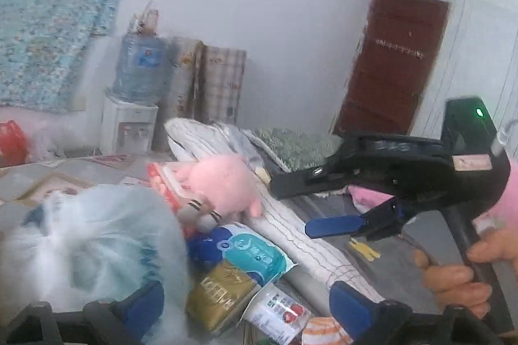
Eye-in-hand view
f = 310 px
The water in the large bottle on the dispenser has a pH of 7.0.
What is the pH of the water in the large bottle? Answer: The water in the large bottle has a pH of 7.0.
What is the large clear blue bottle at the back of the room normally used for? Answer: It normally holds drinking water for a water dispenser.
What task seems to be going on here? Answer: Someone seems to be using hand-held grippers to pick up or sort a pile of mixed household items.
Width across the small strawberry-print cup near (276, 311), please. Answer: 67 millimeters.
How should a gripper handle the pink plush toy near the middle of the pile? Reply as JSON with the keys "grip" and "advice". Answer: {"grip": "gentle but secure", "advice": "Close around the soft body and lift slowly so it doesn't drag nearby items along."}
